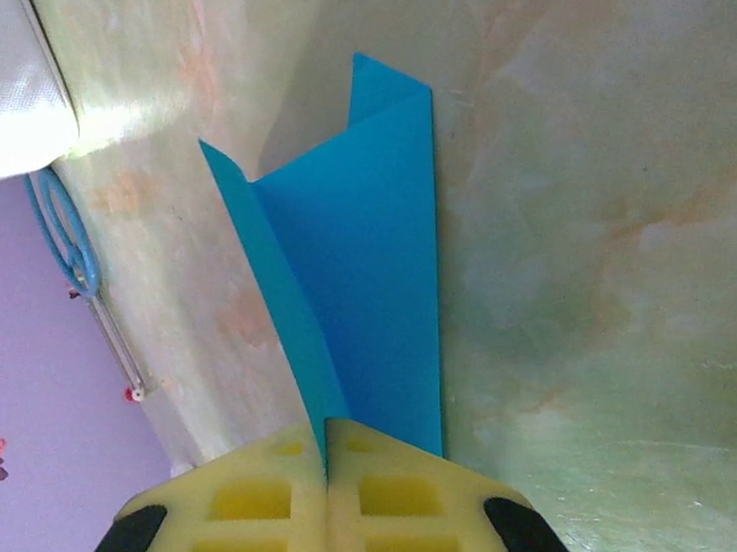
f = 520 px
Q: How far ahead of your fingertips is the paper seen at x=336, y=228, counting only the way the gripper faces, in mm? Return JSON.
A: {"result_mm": 37}
